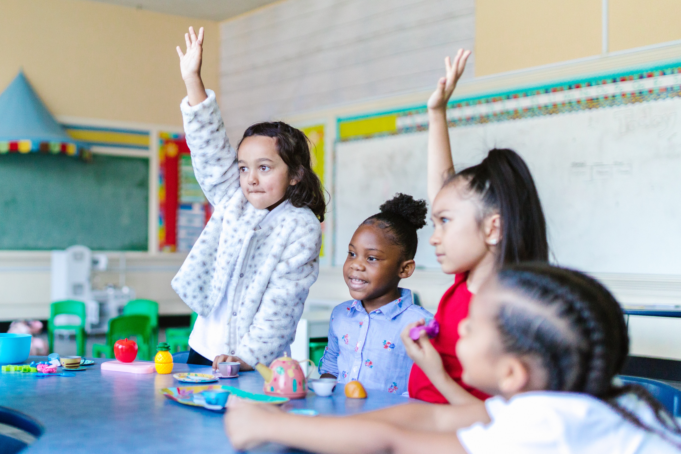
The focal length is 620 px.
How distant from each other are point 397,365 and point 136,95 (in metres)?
6.08

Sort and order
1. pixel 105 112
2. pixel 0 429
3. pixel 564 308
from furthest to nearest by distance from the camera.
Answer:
pixel 105 112, pixel 0 429, pixel 564 308

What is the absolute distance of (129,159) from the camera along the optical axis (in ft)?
22.9

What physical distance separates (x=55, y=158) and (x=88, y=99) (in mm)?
749

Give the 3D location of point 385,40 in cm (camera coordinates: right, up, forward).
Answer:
(39, 165, 552)

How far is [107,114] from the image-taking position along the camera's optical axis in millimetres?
6820

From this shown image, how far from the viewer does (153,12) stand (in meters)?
7.06

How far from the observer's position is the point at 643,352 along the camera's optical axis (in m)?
3.88

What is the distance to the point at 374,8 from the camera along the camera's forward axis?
5617 mm

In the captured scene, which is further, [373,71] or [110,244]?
[110,244]

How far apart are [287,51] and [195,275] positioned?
5162mm

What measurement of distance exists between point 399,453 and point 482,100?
418 centimetres

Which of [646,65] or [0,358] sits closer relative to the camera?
[0,358]

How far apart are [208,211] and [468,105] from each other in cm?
374

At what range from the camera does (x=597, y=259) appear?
406 cm

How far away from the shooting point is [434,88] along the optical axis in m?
5.00

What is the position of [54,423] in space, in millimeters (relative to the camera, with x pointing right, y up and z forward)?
(-442, -304, 964)

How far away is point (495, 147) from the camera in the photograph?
51.2 inches

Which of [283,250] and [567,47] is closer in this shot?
[283,250]

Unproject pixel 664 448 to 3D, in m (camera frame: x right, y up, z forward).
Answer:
(0.39, -0.27, 0.75)

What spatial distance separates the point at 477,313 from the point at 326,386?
1.45 ft

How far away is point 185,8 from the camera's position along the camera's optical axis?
6945mm

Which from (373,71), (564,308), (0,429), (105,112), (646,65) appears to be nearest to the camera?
(564,308)
